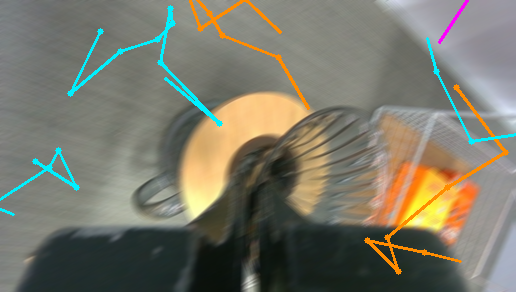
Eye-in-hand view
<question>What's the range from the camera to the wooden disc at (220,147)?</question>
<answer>I'd say 16.5 centimetres.</answer>
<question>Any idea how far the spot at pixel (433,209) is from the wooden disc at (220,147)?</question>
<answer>My estimate is 38.4 centimetres.</answer>
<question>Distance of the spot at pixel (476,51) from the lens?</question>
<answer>Depth: 40.6 centimetres.</answer>
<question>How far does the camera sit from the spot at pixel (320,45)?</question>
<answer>31.5 centimetres.</answer>
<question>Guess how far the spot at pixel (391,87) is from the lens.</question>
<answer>Depth: 38.3 centimetres.</answer>
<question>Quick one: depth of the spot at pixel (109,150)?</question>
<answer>Looks like 24.1 centimetres.</answer>
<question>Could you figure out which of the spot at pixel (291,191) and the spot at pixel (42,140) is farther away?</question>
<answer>Farther: the spot at pixel (42,140)</answer>
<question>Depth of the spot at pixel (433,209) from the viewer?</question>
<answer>The camera is 39.7 centimetres from the spot at pixel (433,209).</answer>
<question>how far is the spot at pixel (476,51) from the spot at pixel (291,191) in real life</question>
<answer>I get 43.4 centimetres.</answer>
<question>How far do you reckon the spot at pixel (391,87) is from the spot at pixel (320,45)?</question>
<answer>About 14.2 centimetres apart.</answer>
